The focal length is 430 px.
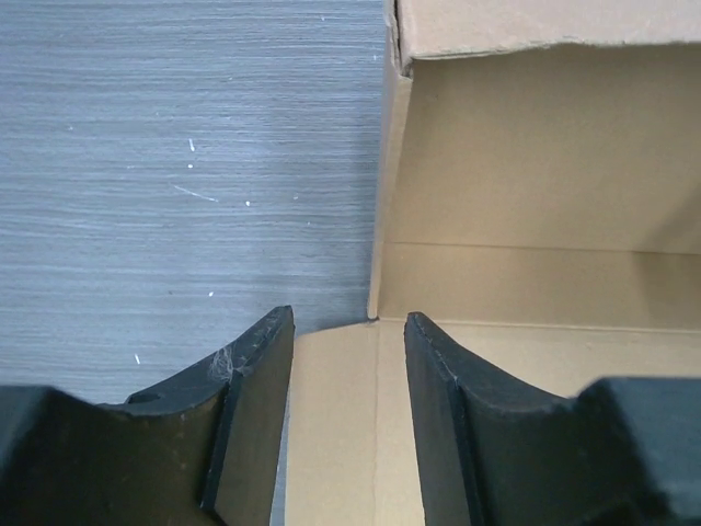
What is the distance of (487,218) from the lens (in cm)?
27.6

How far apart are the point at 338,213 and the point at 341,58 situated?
0.424ft

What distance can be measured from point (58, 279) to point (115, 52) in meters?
0.192

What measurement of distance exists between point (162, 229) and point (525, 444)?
0.320 m

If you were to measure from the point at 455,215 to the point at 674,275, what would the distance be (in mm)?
173

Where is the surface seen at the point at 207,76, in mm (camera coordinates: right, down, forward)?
(-116, -152, 344)

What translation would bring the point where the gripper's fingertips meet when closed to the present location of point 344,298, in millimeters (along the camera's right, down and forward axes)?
(-2, 7, 160)

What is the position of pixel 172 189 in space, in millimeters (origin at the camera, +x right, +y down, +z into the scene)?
(-137, -58, 328)

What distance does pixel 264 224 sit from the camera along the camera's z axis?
0.321 m

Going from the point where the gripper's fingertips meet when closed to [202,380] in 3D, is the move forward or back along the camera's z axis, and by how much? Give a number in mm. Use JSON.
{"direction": "back", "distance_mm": 65}

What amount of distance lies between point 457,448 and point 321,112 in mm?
304

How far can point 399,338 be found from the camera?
11.92 inches

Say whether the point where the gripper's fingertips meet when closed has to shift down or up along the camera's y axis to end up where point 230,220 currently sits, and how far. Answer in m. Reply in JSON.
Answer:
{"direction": "up", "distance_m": 0.050}

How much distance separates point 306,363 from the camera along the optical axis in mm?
302

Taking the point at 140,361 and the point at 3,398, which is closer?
the point at 3,398

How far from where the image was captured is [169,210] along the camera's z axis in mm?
325

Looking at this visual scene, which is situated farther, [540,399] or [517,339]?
[517,339]

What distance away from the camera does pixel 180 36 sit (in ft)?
1.152

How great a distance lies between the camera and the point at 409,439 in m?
0.291

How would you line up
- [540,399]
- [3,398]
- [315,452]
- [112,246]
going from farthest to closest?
[112,246] → [315,452] → [540,399] → [3,398]

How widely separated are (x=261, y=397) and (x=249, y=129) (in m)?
0.278

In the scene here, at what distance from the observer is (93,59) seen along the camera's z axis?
35.0 cm

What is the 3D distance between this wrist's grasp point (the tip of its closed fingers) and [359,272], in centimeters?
16.3

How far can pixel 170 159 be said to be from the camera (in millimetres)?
332

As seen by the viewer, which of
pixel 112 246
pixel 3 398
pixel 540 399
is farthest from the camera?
pixel 112 246

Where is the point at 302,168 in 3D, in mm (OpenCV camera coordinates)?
(-37, -74, 328)

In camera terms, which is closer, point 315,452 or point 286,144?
point 315,452
